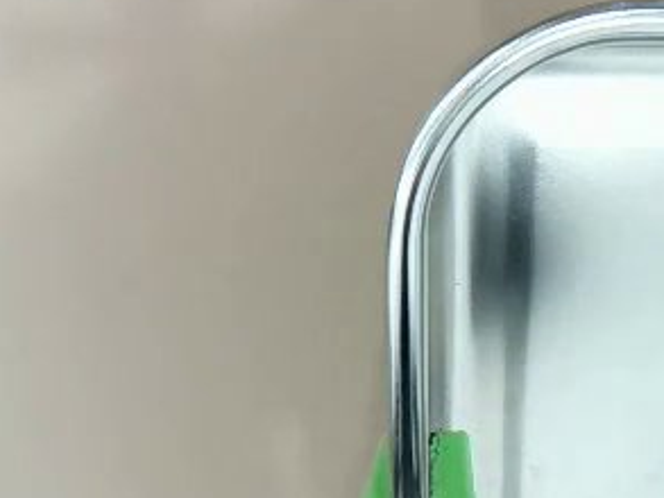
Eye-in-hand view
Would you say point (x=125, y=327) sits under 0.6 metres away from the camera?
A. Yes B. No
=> A
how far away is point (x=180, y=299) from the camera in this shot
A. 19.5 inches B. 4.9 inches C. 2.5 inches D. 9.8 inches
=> D
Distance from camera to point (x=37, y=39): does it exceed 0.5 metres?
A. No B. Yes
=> A
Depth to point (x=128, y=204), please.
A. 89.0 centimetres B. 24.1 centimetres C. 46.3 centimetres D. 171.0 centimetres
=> B
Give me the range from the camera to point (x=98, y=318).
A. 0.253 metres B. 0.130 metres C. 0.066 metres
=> A
